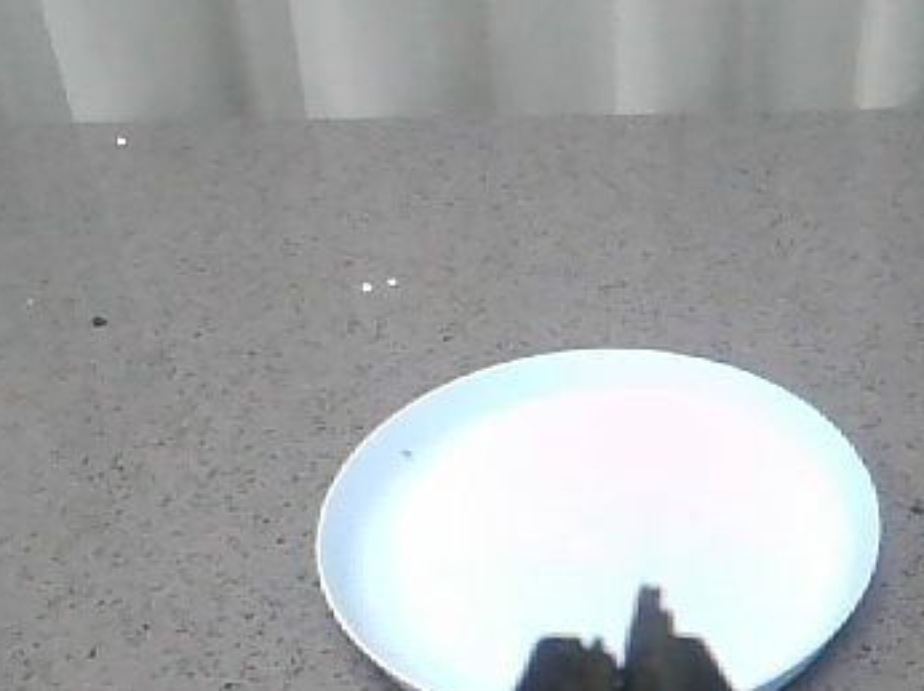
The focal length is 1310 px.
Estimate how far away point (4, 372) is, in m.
0.543
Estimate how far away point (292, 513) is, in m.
0.467
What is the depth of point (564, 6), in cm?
69.8
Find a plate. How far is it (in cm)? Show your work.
Position in the image: (508, 510)
Edge pixels: (318, 556), (877, 506)
Span in the image = sqrt((877 - 318)^2 + (556 - 506)^2) = 561 px
True span: about 18.2 cm
Distance from the camera = focal length * true span / span in the image = 1310 * 18.2 / 561 = 42.5 cm
